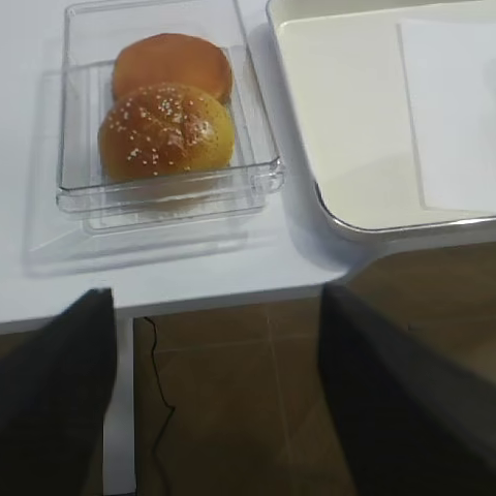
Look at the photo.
In this wrist-cam shot, is the bun near column 181, row 59 on the left or the right side of the fingers? Answer in a sentence.
=> For the bun near column 181, row 59, it's left.
What is the distance between the camera and the bun near column 181, row 59? Tell me briefly.
=> Somewhere near 15 inches.
